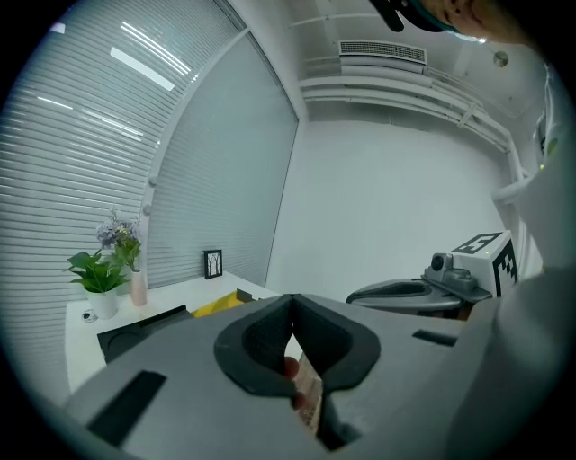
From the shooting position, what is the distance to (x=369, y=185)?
123.0cm

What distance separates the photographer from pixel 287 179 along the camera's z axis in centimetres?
141.6

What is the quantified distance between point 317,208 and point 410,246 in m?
1.054

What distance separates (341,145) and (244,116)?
1086mm

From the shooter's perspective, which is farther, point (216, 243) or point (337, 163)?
point (337, 163)

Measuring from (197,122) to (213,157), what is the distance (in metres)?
0.196

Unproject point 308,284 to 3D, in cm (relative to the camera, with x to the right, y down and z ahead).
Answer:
(19.2, 56.4, 131.5)

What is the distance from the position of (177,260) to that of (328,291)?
1276 millimetres

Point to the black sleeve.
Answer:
(145, 324)

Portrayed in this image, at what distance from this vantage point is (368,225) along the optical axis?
1.215m

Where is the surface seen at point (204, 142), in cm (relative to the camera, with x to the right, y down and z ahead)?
(-41.9, -43.1, 54.1)

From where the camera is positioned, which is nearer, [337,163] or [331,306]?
[331,306]

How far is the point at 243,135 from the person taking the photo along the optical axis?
2.473 ft

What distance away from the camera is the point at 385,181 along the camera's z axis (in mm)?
1193

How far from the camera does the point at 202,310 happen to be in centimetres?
36.7

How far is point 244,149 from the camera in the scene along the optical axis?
2.609 ft

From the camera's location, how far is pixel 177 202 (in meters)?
0.499

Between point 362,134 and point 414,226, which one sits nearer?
point 414,226
